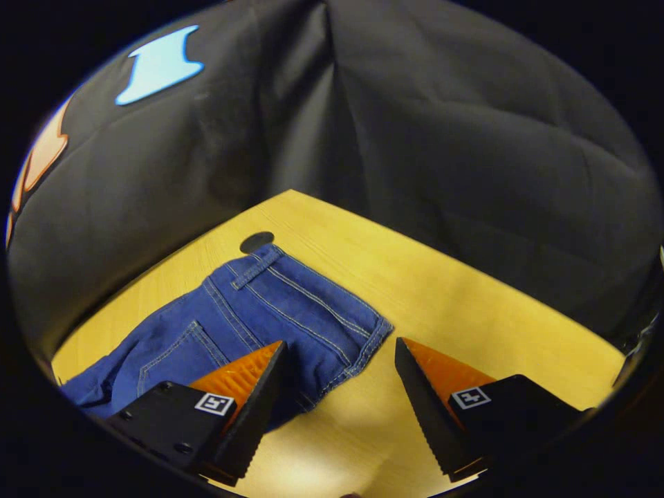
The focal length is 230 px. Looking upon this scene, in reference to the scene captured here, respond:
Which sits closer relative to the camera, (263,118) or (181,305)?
(181,305)

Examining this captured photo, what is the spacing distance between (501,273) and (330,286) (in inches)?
19.68

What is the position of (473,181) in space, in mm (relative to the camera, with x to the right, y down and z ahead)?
(303, -168, 384)

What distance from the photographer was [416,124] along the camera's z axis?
0.37m

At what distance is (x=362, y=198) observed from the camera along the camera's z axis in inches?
23.35

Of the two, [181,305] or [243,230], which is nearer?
[181,305]

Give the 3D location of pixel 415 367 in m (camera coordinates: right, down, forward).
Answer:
(0.046, 0.075, 0.100)

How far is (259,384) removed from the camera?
0.283ft

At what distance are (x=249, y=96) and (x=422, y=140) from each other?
0.36 meters

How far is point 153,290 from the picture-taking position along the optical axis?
25.7 cm

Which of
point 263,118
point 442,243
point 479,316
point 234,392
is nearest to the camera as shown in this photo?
point 234,392

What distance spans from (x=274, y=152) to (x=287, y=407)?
1.514 feet

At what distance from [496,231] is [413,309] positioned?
1.308 feet

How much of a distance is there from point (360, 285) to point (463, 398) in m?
0.16

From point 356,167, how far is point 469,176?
0.28 m

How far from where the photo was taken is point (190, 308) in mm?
208

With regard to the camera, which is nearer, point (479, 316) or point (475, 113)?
point (479, 316)

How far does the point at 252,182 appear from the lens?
402 mm

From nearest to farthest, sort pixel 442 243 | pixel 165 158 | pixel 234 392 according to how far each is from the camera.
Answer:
1. pixel 234 392
2. pixel 165 158
3. pixel 442 243

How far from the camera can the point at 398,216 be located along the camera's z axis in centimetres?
57.8

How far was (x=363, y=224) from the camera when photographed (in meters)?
0.30

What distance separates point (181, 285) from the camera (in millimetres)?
258

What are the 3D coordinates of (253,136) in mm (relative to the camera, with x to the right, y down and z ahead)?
(-148, -239, 345)
